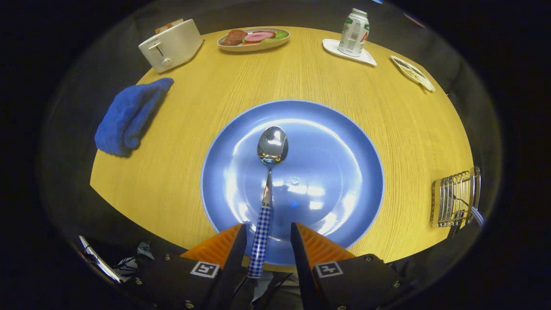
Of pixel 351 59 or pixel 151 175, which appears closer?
pixel 151 175

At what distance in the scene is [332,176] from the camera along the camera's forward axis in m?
0.177

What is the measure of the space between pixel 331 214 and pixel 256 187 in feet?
0.309

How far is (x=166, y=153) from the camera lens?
0.211 meters

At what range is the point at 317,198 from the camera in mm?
169

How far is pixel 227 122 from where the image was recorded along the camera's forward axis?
22.2 centimetres

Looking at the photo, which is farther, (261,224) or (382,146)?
(382,146)

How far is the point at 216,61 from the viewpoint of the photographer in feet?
0.991

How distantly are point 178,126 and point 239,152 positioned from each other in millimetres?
140

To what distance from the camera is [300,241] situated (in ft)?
0.341

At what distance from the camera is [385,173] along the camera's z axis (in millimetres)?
180

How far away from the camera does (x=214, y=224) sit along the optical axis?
5.33 inches

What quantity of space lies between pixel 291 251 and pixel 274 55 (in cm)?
41.6

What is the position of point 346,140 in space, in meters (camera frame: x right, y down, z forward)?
(0.091, -0.023, 0.187)

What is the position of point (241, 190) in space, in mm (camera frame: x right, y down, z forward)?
(-39, 47, 174)

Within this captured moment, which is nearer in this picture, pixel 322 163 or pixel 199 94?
pixel 322 163

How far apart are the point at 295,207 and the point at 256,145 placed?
0.096 m
